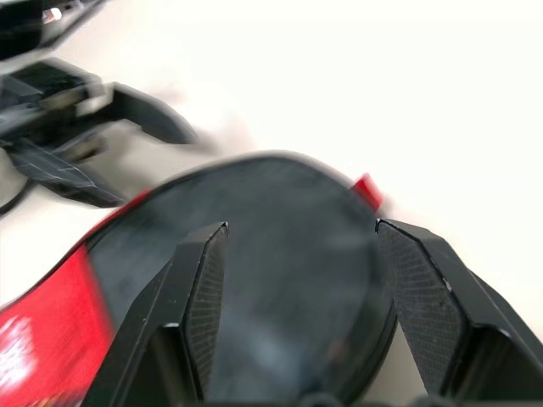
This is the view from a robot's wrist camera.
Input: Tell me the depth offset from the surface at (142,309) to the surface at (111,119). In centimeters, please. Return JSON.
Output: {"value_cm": 16.9}
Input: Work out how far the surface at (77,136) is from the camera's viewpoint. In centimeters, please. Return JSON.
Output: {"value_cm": 21.0}
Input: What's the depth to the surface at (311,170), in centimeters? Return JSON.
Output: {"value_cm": 19.2}
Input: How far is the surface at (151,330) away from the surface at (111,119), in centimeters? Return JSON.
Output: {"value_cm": 21.2}
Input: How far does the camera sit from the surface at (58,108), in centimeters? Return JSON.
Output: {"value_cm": 19.4}
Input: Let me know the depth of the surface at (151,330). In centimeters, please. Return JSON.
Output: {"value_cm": 5.9}
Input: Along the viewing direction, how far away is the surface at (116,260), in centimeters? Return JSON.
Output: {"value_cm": 19.3}
